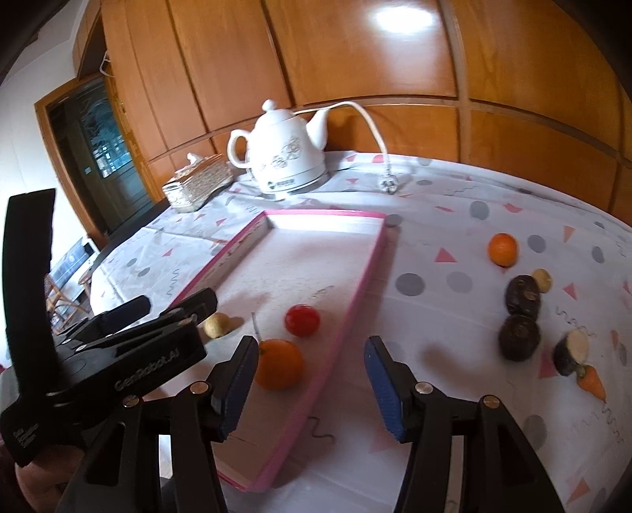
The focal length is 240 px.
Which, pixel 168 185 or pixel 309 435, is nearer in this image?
pixel 309 435

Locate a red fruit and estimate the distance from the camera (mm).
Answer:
[302,319], 198 mm

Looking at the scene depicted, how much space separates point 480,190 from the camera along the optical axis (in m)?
0.325

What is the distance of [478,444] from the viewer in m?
0.046

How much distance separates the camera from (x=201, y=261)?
14.17 inches

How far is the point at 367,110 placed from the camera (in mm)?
416

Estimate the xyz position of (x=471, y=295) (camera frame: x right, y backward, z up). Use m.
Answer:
(0.159, -0.202, -0.020)

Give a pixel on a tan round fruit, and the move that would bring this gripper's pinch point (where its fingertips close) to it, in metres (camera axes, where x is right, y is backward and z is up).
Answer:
[216, 325], offset (-0.091, -0.088, -0.012)

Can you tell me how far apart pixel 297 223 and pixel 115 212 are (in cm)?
448.7

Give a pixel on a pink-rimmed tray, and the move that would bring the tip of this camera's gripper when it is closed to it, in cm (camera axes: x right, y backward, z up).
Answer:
(367, 272), offset (5.1, -8.9, 3.9)

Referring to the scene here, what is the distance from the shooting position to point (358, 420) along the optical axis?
147 millimetres

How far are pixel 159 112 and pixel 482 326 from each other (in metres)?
1.255

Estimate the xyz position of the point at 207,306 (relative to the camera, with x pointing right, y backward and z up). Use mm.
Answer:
(-73, -160, -22)

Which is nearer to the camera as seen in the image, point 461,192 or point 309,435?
point 309,435

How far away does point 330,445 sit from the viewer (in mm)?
137

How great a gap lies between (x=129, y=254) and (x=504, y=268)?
74.4 cm

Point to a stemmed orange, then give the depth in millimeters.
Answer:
(278, 369), 160 millimeters

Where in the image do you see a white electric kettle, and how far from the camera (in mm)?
(286, 158), 406 mm

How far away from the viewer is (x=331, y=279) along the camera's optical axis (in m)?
0.255

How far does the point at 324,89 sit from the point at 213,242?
408mm

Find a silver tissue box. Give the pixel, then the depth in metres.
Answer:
(199, 183), 0.557 metres

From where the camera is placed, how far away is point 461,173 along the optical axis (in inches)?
14.66

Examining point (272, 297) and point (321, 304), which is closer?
point (321, 304)
